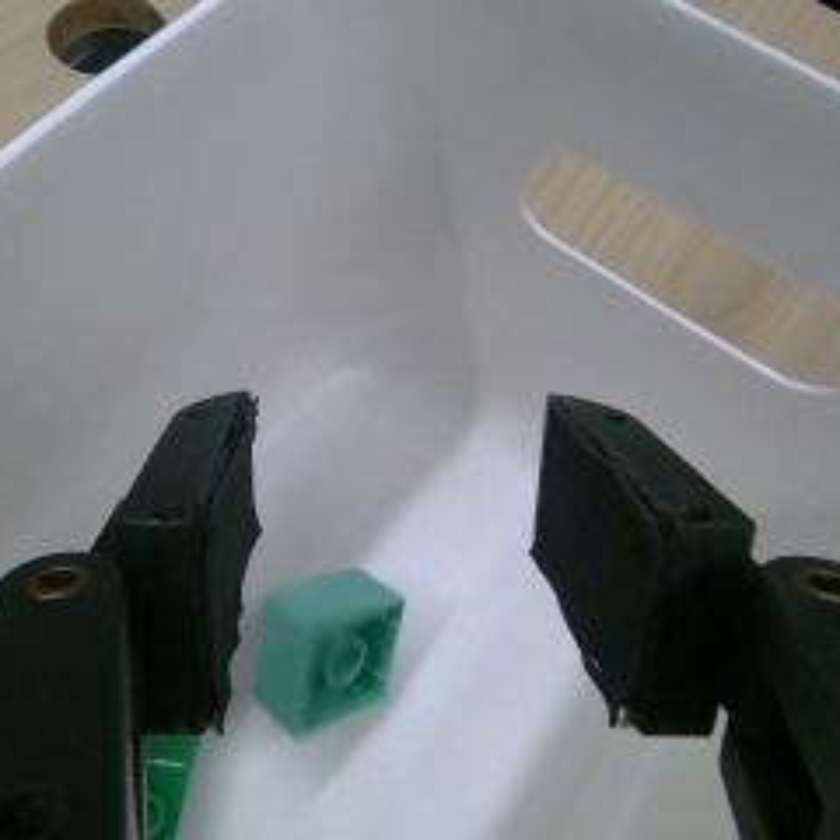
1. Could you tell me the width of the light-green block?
About 3.3 centimetres
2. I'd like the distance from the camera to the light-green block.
About 18.4 centimetres
